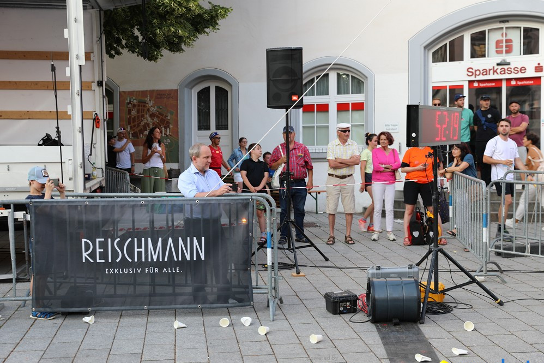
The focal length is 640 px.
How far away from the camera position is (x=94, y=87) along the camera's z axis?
32.5 ft

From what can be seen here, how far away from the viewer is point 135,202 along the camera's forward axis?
619 centimetres

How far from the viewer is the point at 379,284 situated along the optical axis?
19.7ft

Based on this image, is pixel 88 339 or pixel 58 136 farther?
pixel 58 136

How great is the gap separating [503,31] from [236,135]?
6351 mm

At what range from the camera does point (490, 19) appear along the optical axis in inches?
548

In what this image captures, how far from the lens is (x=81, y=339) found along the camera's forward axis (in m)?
5.66

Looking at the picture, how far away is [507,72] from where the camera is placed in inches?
546

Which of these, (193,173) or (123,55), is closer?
(193,173)

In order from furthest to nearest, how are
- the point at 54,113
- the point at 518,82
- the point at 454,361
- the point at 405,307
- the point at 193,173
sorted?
1. the point at 518,82
2. the point at 54,113
3. the point at 193,173
4. the point at 405,307
5. the point at 454,361

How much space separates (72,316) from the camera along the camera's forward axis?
20.9 feet

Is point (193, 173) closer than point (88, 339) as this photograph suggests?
No

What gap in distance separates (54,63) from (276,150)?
3.82 m

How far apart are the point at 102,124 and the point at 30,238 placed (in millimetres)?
4316

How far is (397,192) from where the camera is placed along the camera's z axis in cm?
1397

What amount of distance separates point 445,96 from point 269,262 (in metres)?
9.23

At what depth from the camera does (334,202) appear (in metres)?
10.5

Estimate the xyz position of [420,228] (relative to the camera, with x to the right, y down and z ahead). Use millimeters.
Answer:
(2369, 748, 10212)

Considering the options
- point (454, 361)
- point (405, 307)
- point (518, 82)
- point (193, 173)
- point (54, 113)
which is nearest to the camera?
point (454, 361)

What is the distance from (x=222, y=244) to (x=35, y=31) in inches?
204

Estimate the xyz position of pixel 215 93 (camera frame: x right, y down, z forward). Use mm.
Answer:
(-1381, -2148, 15666)

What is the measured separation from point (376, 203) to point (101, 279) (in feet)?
18.7

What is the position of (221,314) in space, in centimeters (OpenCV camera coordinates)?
(-51, 134, 645)
